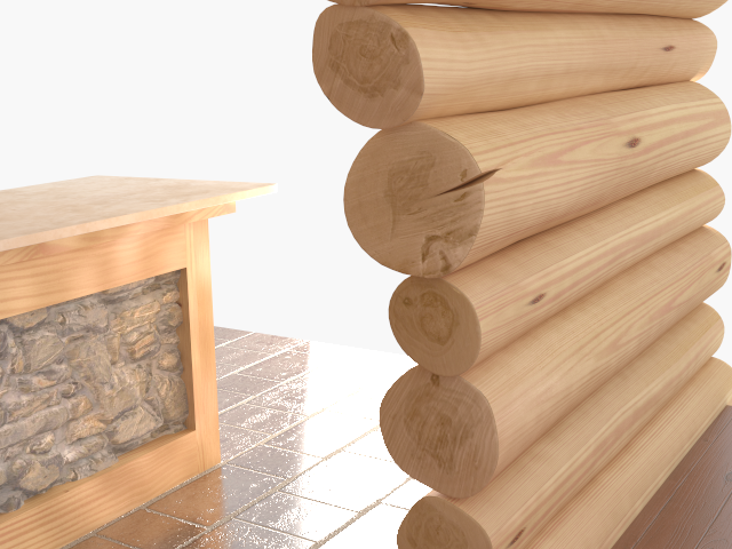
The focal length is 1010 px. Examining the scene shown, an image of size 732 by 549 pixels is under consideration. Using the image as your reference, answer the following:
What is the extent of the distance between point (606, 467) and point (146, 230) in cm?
207

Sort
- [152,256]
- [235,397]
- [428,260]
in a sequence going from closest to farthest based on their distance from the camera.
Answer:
1. [428,260]
2. [152,256]
3. [235,397]

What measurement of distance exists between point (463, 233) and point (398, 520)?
5.37 feet

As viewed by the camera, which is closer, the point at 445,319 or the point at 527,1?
the point at 445,319

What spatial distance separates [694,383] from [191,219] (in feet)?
8.75

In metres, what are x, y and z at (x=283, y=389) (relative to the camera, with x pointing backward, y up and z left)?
(-5.70, -0.64, 0.47)

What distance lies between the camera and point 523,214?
10.2 feet

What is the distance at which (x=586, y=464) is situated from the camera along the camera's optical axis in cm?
383

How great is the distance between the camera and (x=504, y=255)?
331 centimetres

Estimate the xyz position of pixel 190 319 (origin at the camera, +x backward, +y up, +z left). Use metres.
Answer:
(-4.41, -0.20, 0.77)

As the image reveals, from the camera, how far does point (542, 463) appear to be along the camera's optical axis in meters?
3.56

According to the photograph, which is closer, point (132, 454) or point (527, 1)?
point (527, 1)

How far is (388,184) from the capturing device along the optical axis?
2.98 meters

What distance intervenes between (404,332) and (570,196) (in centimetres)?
77

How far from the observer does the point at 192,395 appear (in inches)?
177

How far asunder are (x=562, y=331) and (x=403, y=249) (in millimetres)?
888

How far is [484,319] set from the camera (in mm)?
2988

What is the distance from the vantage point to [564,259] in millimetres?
3540

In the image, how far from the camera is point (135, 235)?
13.1ft

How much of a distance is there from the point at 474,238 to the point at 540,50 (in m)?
0.89

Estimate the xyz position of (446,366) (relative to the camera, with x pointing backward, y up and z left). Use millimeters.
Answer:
(-3043, -270, -236)

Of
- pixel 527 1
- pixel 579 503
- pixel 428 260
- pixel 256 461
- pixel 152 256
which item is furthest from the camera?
pixel 256 461

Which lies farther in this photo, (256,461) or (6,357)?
(256,461)
